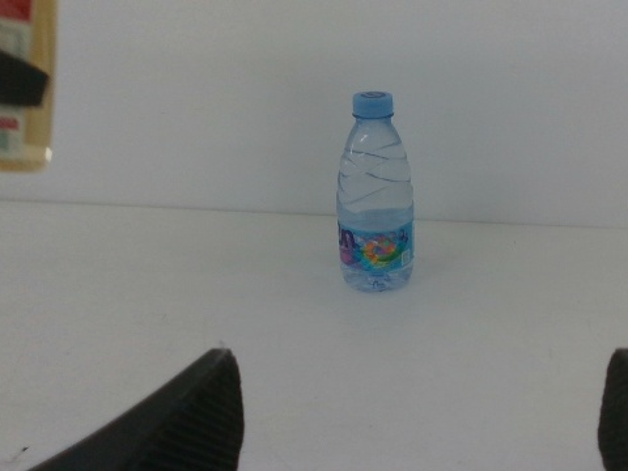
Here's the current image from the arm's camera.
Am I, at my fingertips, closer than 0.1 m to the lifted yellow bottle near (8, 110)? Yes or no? No.
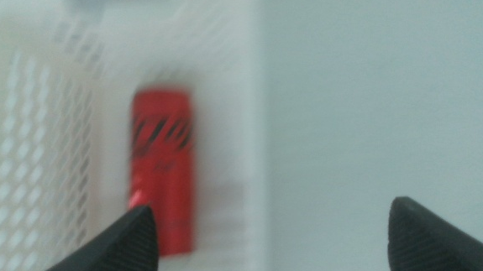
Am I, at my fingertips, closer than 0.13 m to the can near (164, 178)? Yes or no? No.
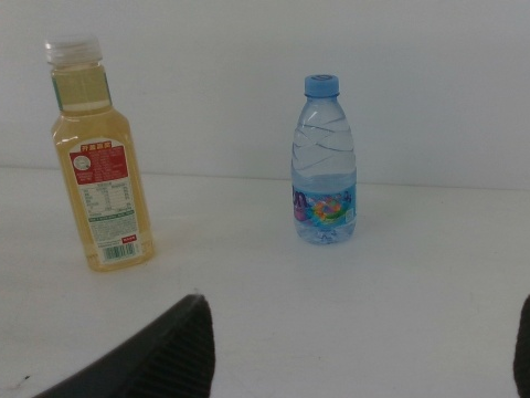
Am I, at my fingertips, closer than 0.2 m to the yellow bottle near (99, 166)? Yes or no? No.
